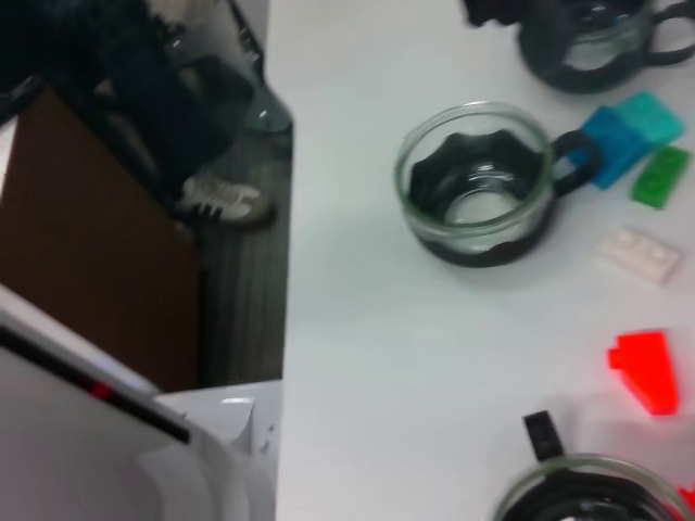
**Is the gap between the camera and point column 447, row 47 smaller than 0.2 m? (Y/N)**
N

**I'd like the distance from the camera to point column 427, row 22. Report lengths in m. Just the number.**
0.444

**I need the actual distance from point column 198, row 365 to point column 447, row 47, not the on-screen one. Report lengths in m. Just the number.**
1.019

